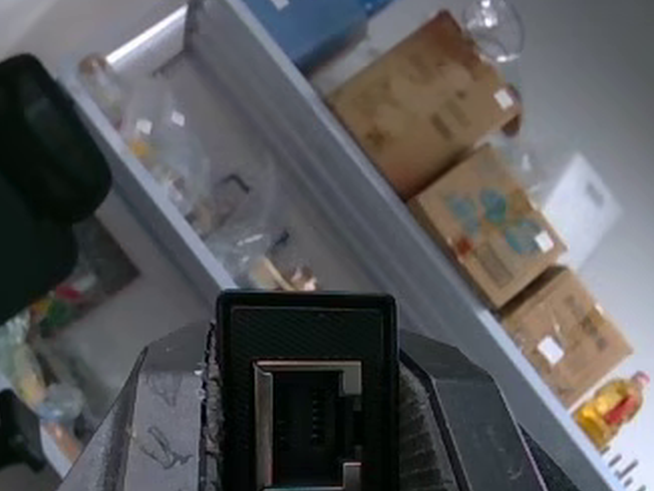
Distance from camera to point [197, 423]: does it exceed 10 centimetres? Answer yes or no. No
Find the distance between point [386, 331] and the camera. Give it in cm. 8.5 centimetres
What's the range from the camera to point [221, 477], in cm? 7.6 centimetres
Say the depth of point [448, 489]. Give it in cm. 6.7 centimetres
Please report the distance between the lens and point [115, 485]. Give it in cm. 6.6 centimetres
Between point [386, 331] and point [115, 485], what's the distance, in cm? 3.3 centimetres
